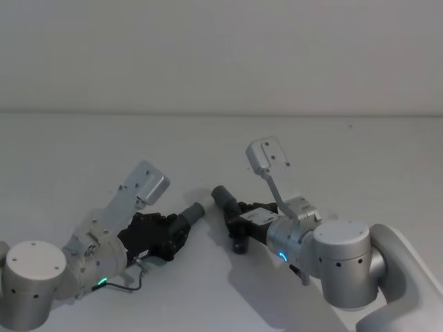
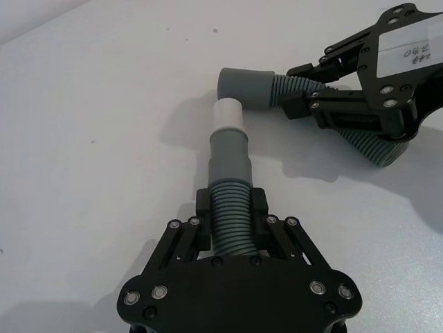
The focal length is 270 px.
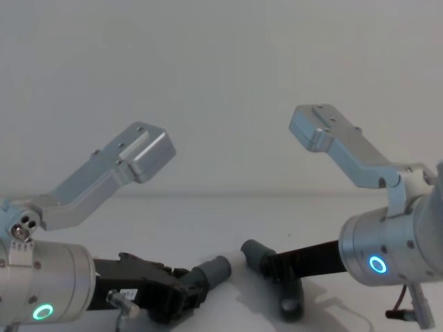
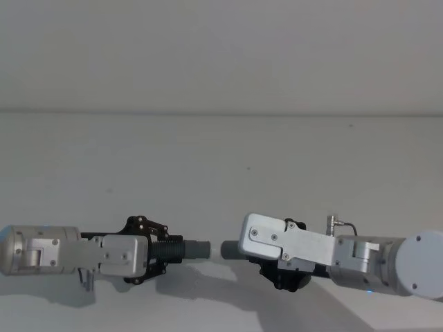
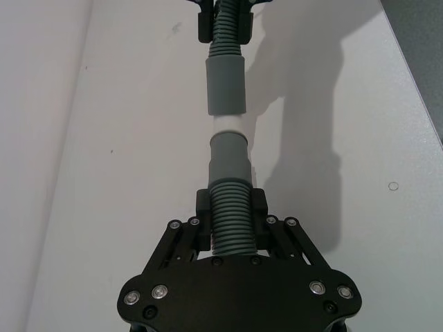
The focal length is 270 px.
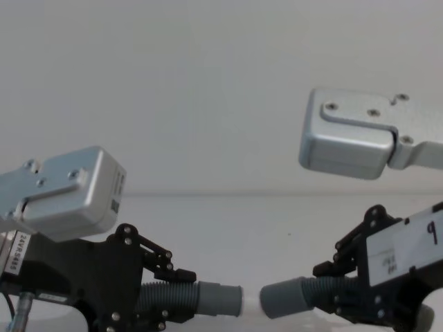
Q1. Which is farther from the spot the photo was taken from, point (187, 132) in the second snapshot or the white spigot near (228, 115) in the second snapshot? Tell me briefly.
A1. Farther: point (187, 132) in the second snapshot

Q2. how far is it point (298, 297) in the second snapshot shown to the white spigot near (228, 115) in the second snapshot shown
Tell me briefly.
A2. Straight line: 4.8 inches.

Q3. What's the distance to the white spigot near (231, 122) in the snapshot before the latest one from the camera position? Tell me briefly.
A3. About 6.9 inches from the camera.

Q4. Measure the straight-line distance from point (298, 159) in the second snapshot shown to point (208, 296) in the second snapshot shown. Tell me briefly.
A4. Somewhere around 5.1 inches.

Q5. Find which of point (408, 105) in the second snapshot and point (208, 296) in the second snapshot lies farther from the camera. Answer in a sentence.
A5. My answer is point (408, 105) in the second snapshot.

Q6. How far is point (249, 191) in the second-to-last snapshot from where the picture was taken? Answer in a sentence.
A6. It's about 6.4 inches away.

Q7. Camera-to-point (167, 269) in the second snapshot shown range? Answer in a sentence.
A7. The camera is 4.2 inches from point (167, 269) in the second snapshot shown.

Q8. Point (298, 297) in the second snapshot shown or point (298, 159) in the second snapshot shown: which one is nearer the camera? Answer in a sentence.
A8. The closer one is point (298, 297) in the second snapshot shown.

